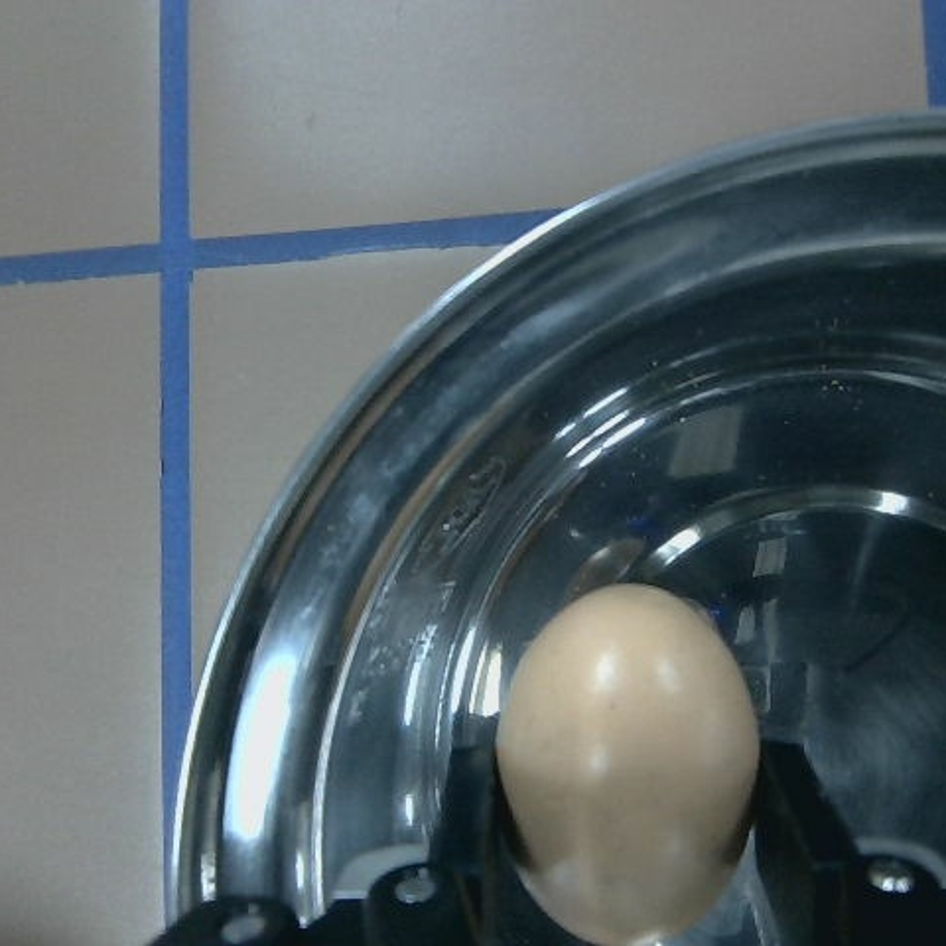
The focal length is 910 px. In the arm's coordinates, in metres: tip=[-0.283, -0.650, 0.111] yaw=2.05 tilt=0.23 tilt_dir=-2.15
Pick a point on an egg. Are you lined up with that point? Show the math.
Egg: at (629, 724)
Where the gripper would land: (623, 803)
Gap right in the picture ~ 0.002 m
Gap up in the picture ~ 0.017 m
Picture right, in the arm's axes = (cos(yaw), sin(yaw)) = (cos(2.05), sin(2.05)) = (-0.461, 0.887)
Picture up, in the arm's axes = (-sin(yaw), cos(yaw)) = (-0.887, -0.461)
Move = gap right * picture right + gap up * picture up = 0.002 * (-0.461, 0.887) + 0.017 * (-0.887, -0.461) = (-0.016, -0.006) m
New position = tip + move = (-0.283, -0.650) + (-0.016, -0.006) = (-0.299, -0.656) m
Distance to move = sqrt((-0.016)**2 + (-0.006)**2) = 0.017 m
Lined up (within 0.02 m)? 0.017 < 0.02, so yes
